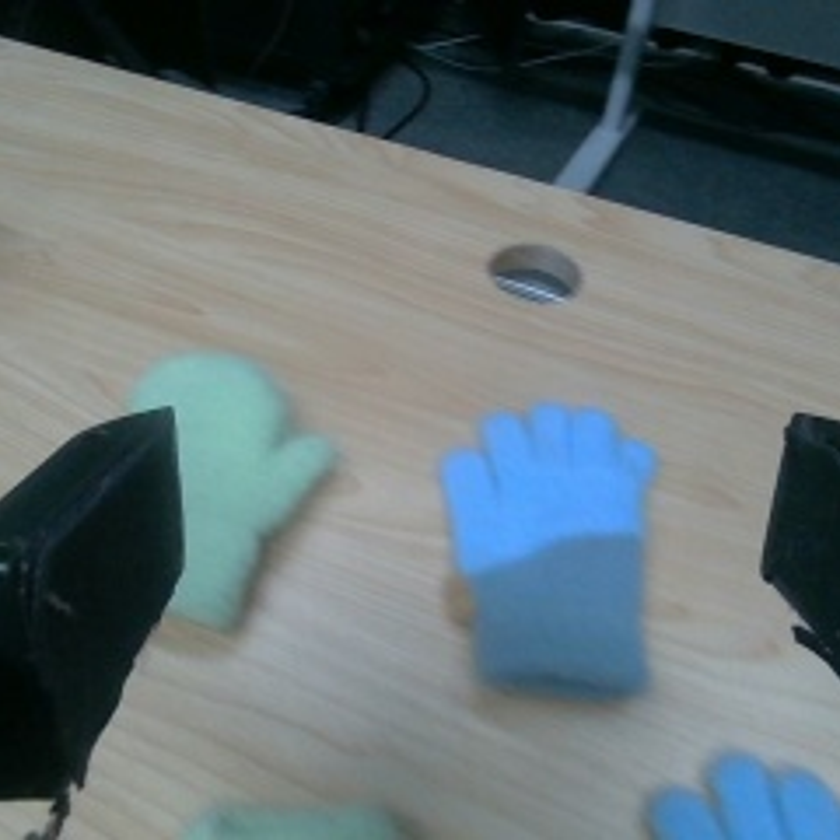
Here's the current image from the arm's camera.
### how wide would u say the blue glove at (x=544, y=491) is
Roughly 6.8cm.

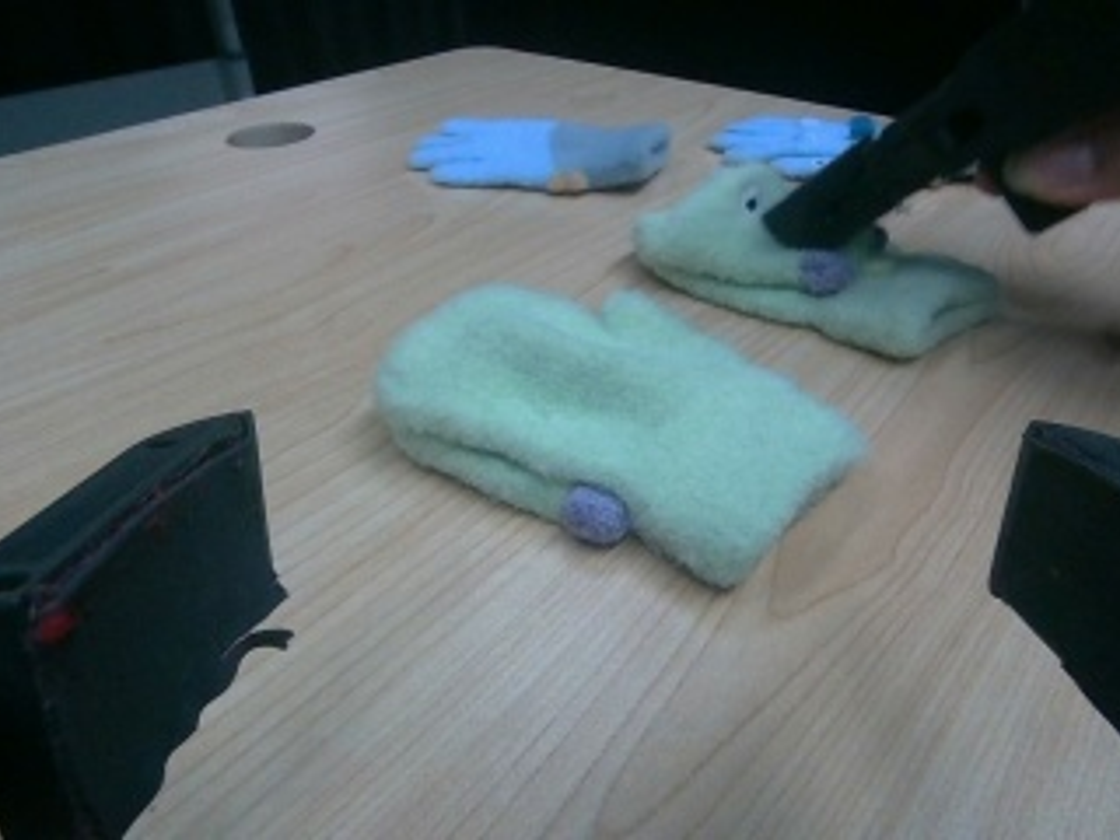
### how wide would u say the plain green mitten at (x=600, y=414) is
Roughly 10.7cm.

